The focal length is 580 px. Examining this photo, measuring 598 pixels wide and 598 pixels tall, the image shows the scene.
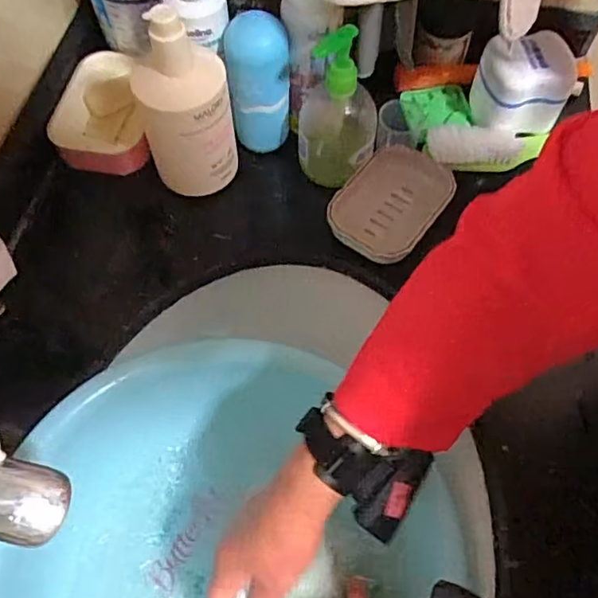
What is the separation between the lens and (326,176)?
23.86 inches

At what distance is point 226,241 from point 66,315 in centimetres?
15.3

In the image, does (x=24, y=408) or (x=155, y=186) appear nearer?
(x=24, y=408)

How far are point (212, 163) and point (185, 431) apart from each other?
24.7 cm

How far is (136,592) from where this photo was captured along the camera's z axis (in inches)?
18.98

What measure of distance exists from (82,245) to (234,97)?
194 mm

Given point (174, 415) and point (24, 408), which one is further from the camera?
point (174, 415)

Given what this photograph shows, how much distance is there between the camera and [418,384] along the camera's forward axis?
35.0 cm

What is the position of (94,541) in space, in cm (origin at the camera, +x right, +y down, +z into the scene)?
(-17.4, 20.6, 48.8)

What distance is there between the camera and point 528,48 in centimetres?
51.8

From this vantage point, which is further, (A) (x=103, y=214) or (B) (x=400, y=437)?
(A) (x=103, y=214)

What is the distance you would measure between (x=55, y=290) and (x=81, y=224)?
71mm

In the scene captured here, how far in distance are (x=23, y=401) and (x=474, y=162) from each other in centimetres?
45.0

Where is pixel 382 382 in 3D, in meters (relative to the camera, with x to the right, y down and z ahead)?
(0.051, 0.051, 0.350)

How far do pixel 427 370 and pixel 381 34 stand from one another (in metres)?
0.340

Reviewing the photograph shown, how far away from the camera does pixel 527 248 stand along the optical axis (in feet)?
0.960

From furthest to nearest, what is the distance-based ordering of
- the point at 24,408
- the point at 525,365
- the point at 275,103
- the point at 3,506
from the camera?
the point at 275,103
the point at 24,408
the point at 525,365
the point at 3,506

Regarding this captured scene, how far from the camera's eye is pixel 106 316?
0.503m

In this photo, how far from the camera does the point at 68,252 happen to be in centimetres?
52.5

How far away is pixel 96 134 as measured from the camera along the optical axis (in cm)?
55.9

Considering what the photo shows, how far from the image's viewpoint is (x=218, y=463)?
53.4 centimetres

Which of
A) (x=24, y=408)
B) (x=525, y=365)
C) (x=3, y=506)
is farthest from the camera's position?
(x=24, y=408)

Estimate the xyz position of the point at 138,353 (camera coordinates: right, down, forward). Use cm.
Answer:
(-13.3, 4.5, 47.5)
